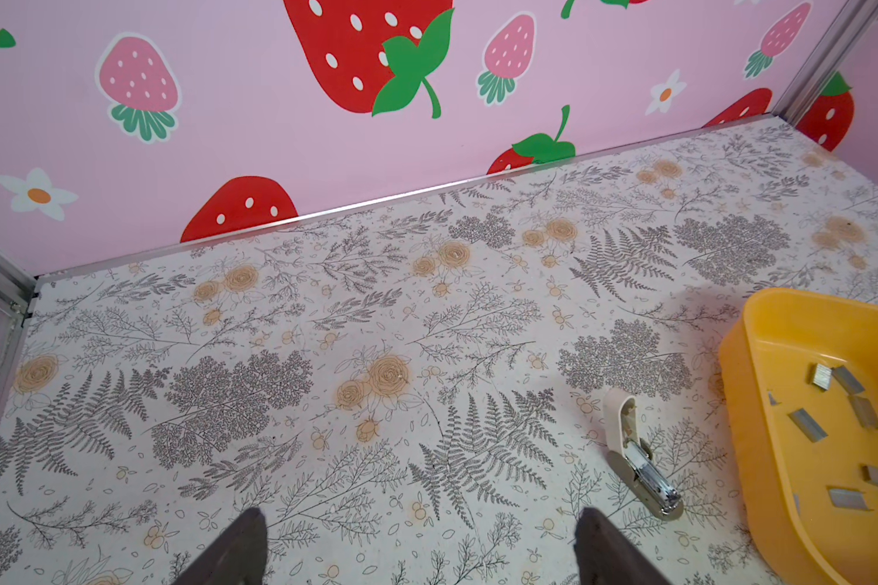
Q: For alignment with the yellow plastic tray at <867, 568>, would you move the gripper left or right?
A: right
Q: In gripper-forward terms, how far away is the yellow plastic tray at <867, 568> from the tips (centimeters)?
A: 12 centimeters
